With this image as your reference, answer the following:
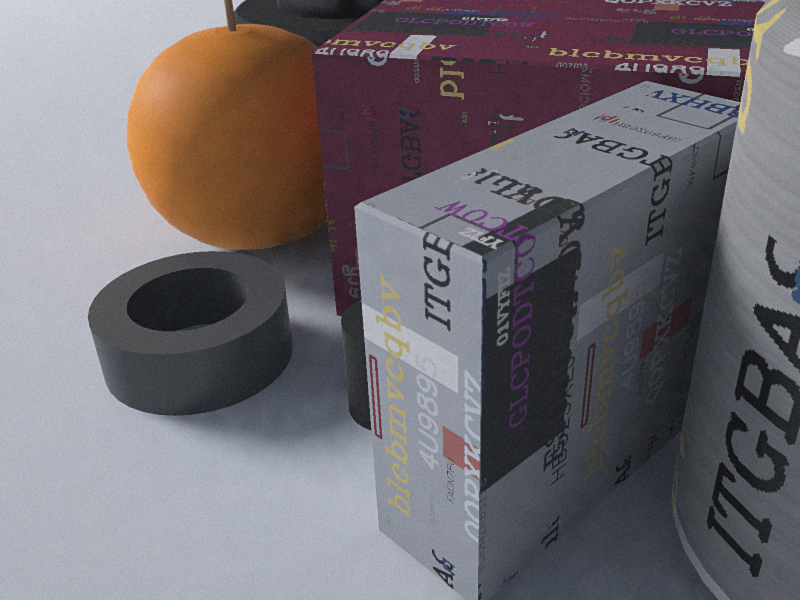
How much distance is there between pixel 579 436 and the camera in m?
0.162

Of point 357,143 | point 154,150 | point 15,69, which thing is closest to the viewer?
point 357,143

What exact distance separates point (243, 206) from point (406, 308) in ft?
0.411

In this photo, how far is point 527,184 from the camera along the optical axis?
14.0cm

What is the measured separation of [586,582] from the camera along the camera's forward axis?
6.46 inches

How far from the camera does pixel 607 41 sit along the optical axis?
20.2cm

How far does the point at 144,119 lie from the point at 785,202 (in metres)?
0.190

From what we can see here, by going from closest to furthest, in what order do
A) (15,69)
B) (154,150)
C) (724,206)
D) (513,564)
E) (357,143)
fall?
(724,206), (513,564), (357,143), (154,150), (15,69)

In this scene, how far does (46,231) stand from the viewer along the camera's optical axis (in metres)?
0.304

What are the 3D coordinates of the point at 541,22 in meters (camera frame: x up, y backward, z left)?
(0.072, -0.220, -0.037)

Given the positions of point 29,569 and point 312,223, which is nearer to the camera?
point 29,569

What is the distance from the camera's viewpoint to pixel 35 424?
212 mm

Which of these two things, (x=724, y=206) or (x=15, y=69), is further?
(x=15, y=69)

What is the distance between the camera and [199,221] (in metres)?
0.256

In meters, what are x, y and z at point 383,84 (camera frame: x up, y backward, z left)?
(0.052, -0.205, 0.004)

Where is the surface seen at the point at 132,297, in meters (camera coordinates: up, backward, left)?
(0.001, -0.227, 0.072)

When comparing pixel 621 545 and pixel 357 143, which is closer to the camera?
pixel 621 545

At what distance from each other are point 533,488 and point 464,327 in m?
0.045

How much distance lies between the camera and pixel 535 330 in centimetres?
13.6

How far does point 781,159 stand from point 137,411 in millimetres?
162

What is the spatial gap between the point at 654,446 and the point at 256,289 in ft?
0.357

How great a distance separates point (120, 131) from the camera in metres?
0.389

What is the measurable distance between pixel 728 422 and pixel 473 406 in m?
0.043
